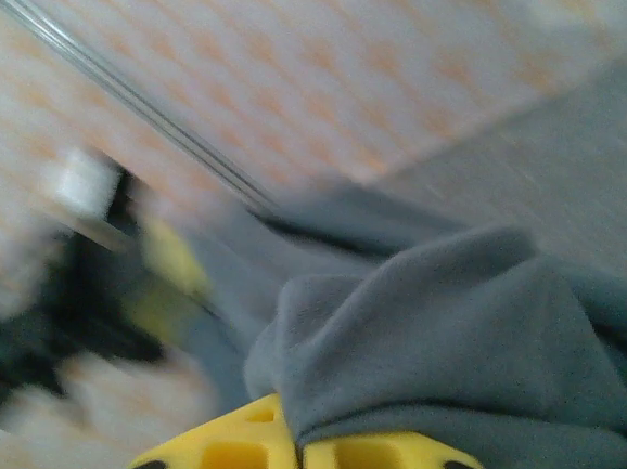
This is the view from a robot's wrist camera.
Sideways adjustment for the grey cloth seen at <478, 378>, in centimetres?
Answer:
3.3 centimetres right to line up with the grey cloth seen at <478, 378>.
